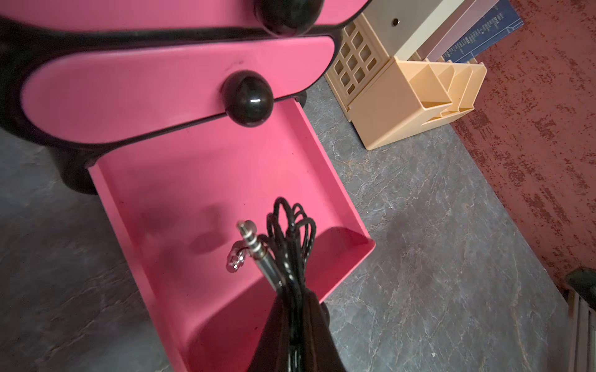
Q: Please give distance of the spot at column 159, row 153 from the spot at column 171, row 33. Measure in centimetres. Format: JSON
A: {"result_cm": 10.8}
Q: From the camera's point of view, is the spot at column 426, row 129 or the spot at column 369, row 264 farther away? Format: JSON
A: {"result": "spot at column 426, row 129"}
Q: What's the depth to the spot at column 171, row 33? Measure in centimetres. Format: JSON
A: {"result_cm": 8.3}
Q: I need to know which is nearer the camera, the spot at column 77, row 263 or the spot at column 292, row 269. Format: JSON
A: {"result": "spot at column 292, row 269"}
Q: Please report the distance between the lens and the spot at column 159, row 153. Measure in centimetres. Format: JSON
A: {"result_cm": 16.7}
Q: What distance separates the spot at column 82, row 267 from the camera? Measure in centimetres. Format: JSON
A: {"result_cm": 13.8}
